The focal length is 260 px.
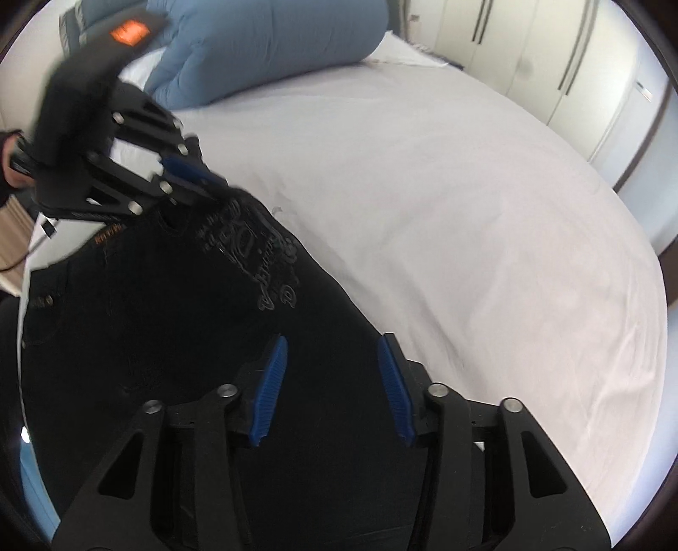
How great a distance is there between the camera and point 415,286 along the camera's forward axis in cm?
24.9

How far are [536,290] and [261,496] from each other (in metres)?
0.361

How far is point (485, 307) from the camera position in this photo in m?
0.243

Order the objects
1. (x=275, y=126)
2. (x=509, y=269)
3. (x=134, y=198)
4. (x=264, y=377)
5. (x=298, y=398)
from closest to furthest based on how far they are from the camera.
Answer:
1. (x=264, y=377)
2. (x=134, y=198)
3. (x=298, y=398)
4. (x=509, y=269)
5. (x=275, y=126)

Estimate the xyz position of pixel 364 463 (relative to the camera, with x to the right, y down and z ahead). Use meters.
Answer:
(0.021, 0.136, 0.158)

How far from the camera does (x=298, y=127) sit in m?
0.378

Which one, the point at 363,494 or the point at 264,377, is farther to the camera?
the point at 363,494

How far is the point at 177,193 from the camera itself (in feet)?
0.449

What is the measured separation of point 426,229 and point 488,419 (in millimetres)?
252

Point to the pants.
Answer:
(148, 318)

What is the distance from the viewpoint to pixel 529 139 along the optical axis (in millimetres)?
490

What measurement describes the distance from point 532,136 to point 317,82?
0.613m

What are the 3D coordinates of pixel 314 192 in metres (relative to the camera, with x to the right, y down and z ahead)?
(-0.026, -0.103, 0.301)

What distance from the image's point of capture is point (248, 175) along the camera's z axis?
1.012 feet

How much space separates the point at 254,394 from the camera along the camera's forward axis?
0.241ft

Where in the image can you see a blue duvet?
[263, 43]

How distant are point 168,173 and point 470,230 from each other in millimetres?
320

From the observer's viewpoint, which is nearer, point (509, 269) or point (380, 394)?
point (380, 394)

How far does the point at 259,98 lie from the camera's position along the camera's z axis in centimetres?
43.8
